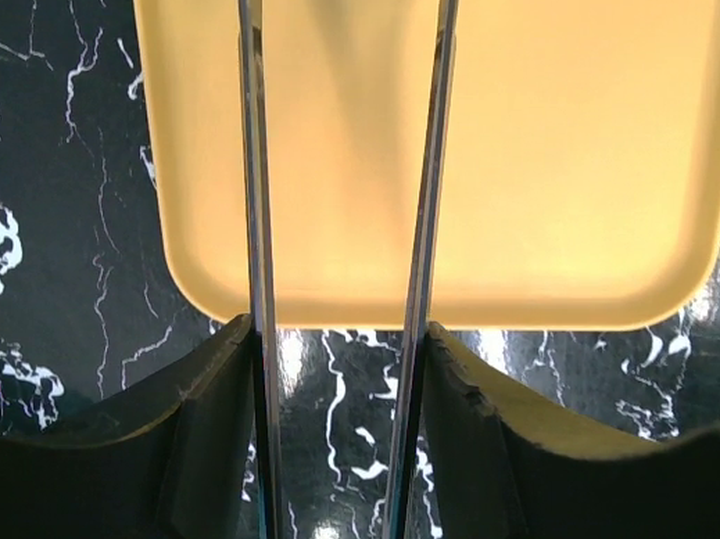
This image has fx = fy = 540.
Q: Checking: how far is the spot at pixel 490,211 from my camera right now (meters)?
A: Relative to the camera, the spot at pixel 490,211 sits at a depth of 0.222 m.
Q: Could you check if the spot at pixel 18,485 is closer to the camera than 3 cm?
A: No.
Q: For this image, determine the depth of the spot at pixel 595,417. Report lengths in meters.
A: Looking through the camera, the spot at pixel 595,417 is about 0.252 m away.
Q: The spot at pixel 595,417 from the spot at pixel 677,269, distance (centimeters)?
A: The direct distance between the spot at pixel 595,417 and the spot at pixel 677,269 works out to 7.8 cm.
